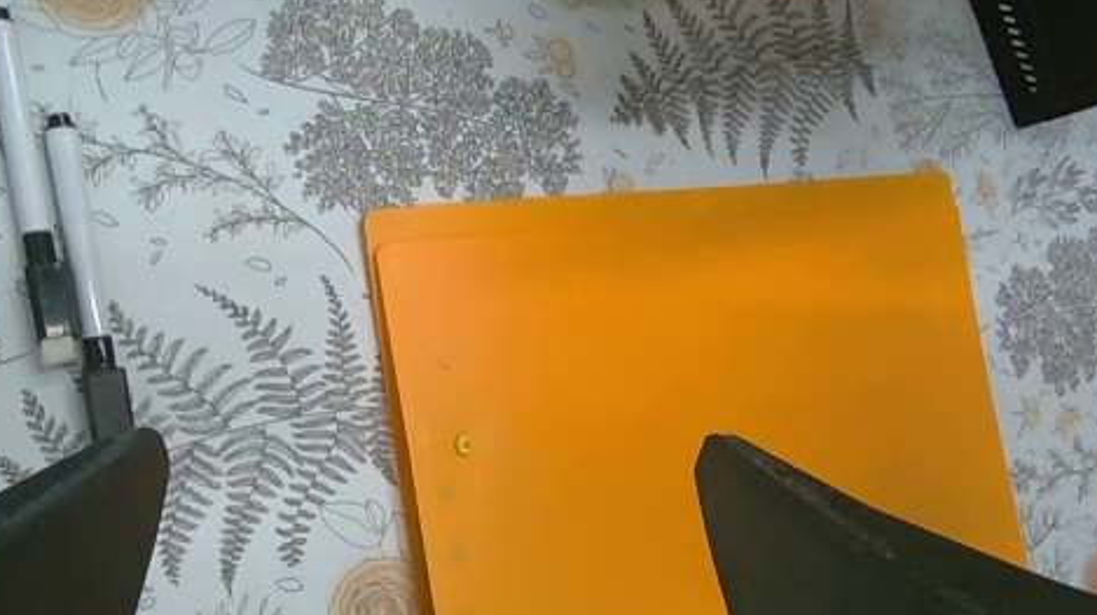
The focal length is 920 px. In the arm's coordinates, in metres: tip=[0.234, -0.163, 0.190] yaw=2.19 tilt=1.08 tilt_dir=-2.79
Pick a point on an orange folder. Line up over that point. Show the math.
Orange folder: pixel (574, 337)
Going straight down, the gripper lands at: (208, 462)
Gap right in the image: about 0.135 m
Gap up in the image: about 0.048 m
Image right, in the arm's axes = (cos(yaw), sin(yaw)) = (cos(2.19), sin(2.19)) = (-0.580, 0.814)
Image up, in the arm's axes = (-sin(yaw), cos(yaw)) = (-0.814, -0.580)
Move = gap right * image right + gap up * image up = 0.135 * (-0.580, 0.814) + 0.048 * (-0.814, -0.580) = (-0.117, 0.082) m
Target = tip + move = (0.234, -0.163) + (-0.117, 0.082) = (0.117, -0.081) m
Distance to move = sqrt((-0.117)^2 + 0.082^2) = 0.143 m
Lined up already (within 0.02 m)? 0.143 >= 0.02, so no
